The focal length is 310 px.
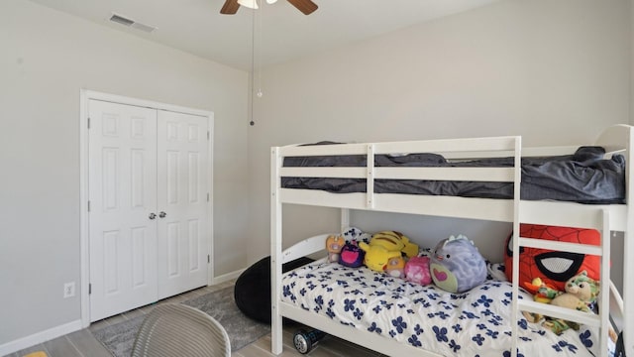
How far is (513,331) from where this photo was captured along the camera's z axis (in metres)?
1.38

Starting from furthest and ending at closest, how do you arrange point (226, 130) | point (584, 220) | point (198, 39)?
1. point (226, 130)
2. point (198, 39)
3. point (584, 220)

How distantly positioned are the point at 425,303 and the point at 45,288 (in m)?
2.81

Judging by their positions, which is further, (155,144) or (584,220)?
(155,144)

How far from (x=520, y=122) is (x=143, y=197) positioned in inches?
128

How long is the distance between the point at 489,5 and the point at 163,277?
3.73 metres

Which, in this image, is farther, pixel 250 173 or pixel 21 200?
pixel 250 173

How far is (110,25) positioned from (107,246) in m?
1.92

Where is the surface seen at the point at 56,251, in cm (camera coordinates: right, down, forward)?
(-207, 58, 251)

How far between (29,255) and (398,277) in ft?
9.08

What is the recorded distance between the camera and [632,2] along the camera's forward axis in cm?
186

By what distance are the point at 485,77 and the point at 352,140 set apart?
3.97 feet

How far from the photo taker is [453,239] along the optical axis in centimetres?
211

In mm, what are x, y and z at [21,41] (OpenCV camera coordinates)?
(-2162, -1003, 2303)

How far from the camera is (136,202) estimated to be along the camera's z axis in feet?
9.74

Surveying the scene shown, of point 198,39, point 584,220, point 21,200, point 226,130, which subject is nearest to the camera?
point 584,220

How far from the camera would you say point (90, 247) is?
2.69 meters

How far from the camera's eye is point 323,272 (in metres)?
2.38

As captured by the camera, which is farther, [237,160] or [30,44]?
[237,160]

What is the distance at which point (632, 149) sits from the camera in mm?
1205

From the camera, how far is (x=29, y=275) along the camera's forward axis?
237 centimetres

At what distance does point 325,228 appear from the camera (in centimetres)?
324

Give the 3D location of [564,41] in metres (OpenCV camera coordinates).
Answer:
(1.63, -0.91, 2.08)
